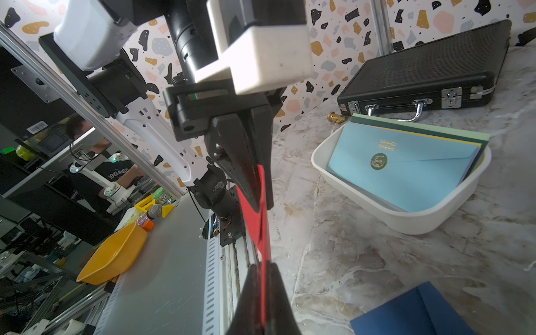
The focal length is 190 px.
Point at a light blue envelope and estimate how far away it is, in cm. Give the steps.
Pixel: (410, 168)
Edge pixels: (395, 205), (407, 132)
Size in pixels = √((407 − 395)² + (205 − 132)²) = 74 px
Physical size ≈ 11.5 cm
Depth = focal length × physical size / size in pixels = 190 × 11.5 / 74 = 29.5 cm
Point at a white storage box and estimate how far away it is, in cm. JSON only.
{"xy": [417, 222], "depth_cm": 23.9}
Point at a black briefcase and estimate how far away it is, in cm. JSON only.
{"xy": [444, 73], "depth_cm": 37.2}
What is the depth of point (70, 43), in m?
0.263
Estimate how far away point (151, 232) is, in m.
0.730
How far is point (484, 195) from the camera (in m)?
0.260
